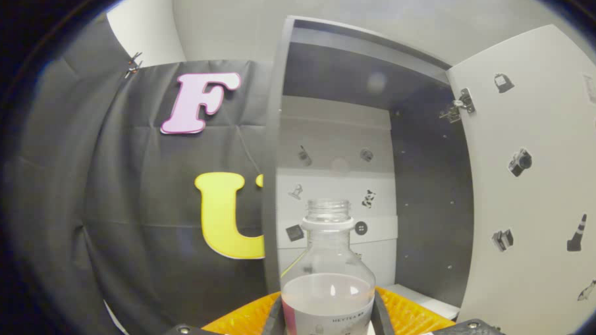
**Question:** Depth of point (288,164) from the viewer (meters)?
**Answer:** 0.541

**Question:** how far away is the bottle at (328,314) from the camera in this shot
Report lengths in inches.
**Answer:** 3.4

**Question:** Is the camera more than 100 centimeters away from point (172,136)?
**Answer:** No

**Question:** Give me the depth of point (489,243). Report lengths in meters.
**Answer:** 0.231

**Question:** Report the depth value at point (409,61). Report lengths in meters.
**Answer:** 0.349

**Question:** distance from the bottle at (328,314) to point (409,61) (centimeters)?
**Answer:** 48.7

